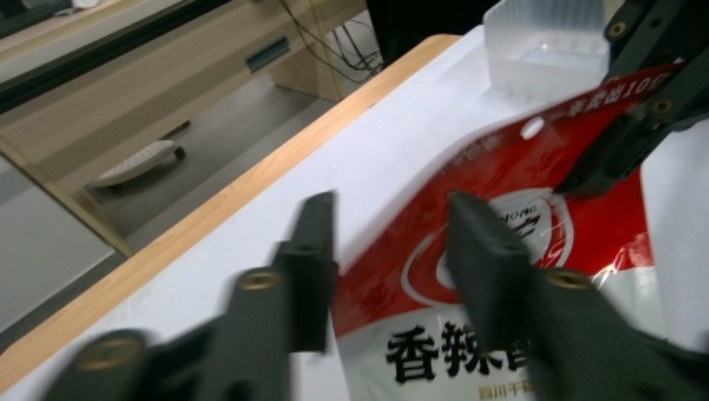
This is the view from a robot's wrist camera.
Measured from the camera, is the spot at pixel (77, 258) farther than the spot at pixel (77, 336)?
yes
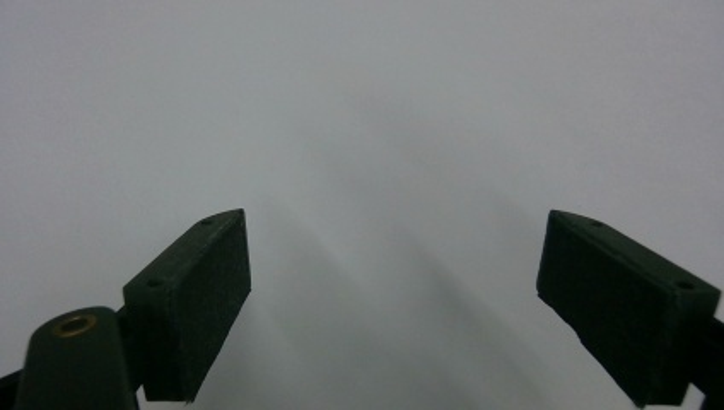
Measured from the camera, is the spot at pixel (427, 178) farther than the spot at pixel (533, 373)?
yes
